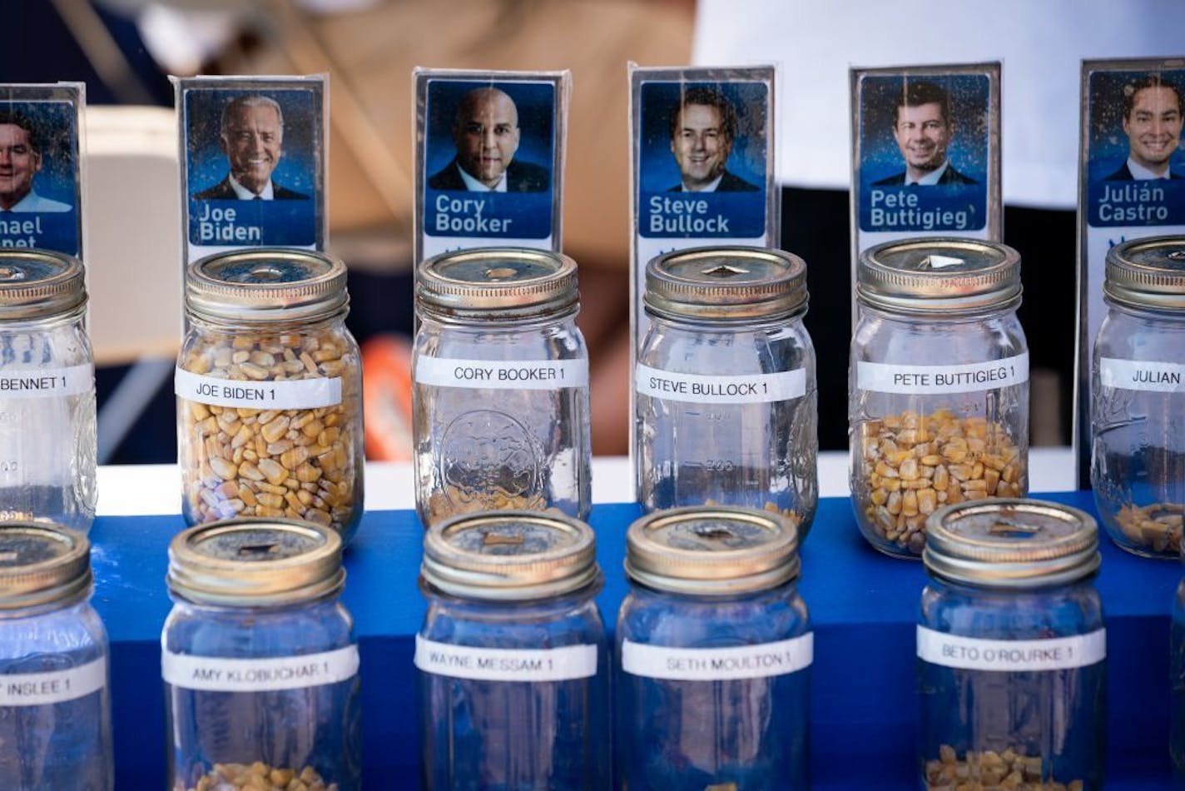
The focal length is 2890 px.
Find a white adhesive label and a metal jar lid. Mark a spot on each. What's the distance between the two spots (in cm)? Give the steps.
White adhesive label: pixel (260, 671), depth ~ 115.1 cm
Metal jar lid: pixel (510, 556), depth ~ 114.7 cm
Gap in the image plane ~ 11.0 cm
Depth gap = 115.1 - 114.7 = 0.4 cm
Distance = sqrt(gap in the image plane**2 + depth gap**2) = sqrt(11.0**2 + 0.4**2) = 11.0 cm
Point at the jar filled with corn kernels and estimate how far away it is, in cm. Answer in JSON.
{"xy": [934, 385], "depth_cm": 128.0}
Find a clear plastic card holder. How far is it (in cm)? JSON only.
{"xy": [924, 154], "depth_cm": 137.5}
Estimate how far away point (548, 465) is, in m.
1.31
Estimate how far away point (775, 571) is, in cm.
115.4
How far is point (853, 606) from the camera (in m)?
1.26
